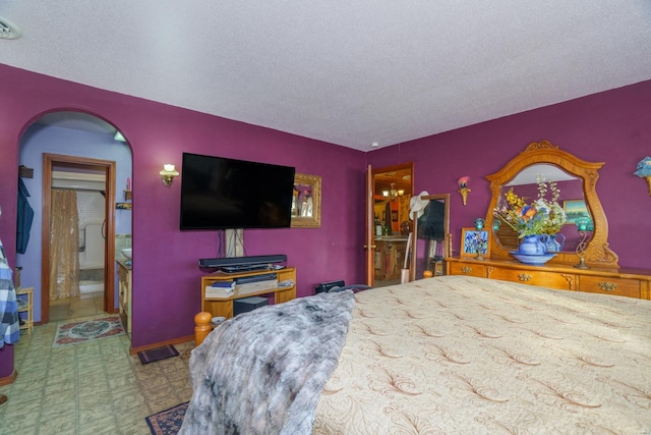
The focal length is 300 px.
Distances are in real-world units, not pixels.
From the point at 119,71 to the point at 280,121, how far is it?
5.32ft

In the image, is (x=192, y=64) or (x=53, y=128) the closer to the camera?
(x=192, y=64)

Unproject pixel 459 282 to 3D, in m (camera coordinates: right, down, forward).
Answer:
(0.98, 0.48, 2.17)

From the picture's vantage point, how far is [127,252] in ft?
12.8

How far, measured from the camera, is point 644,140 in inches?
95.9

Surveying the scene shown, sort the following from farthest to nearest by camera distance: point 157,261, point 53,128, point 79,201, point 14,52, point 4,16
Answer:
1. point 79,201
2. point 53,128
3. point 157,261
4. point 14,52
5. point 4,16

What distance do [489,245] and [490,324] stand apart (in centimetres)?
224

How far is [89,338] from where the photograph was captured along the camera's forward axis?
10.6 ft

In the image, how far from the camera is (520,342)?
112cm

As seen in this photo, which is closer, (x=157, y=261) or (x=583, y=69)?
(x=583, y=69)

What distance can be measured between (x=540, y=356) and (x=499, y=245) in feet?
8.35

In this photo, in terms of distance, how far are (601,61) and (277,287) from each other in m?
3.41

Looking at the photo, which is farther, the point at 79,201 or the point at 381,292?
the point at 79,201

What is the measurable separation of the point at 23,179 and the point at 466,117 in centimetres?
531

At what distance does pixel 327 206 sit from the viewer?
4.46 metres

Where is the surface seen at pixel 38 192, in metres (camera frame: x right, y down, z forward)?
(-3.58, -0.32, 3.69)

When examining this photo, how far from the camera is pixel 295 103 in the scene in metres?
3.00

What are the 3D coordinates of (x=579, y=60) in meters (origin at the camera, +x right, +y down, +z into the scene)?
(1.85, -1.14, 2.16)

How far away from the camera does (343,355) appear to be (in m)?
1.03

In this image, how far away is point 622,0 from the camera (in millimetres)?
1581

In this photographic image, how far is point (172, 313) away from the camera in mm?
3107

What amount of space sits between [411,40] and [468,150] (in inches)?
82.2

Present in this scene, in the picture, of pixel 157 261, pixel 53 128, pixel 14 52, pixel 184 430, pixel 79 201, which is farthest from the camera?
pixel 79 201
